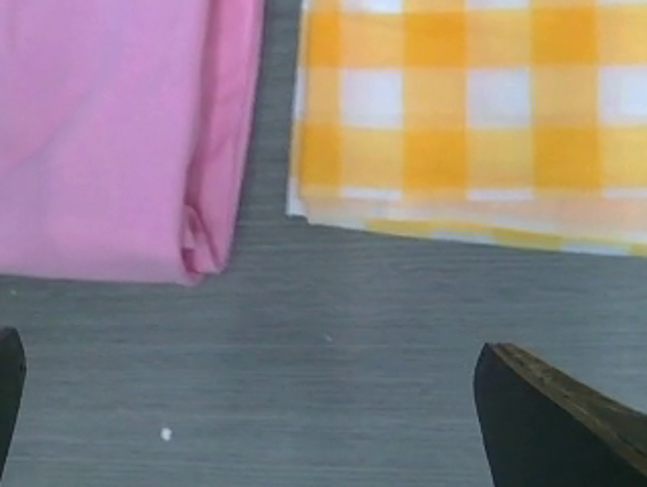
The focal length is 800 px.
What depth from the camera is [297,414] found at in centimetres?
33.4

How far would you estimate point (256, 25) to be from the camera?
34.1 cm

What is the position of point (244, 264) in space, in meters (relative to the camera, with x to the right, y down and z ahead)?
(-0.035, 0.009, 0.343)

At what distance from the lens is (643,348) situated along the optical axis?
324mm

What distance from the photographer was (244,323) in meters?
0.340

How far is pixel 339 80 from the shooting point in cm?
33.7

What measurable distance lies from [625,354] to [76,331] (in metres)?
0.232

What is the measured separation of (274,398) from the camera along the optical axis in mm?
336

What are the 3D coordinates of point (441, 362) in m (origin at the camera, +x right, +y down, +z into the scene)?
(0.048, 0.049, 0.331)

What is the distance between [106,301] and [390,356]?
4.99 inches

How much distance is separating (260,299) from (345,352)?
4.3cm

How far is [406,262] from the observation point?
336mm

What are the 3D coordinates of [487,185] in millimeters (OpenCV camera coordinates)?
(66, -23, 330)

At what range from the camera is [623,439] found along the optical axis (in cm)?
9.9

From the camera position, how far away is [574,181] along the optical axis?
327 millimetres

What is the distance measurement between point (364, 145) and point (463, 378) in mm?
104

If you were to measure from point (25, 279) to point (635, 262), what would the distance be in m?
0.262

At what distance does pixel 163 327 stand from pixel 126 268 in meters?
0.035

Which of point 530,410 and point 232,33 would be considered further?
point 232,33

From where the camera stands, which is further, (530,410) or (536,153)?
(536,153)
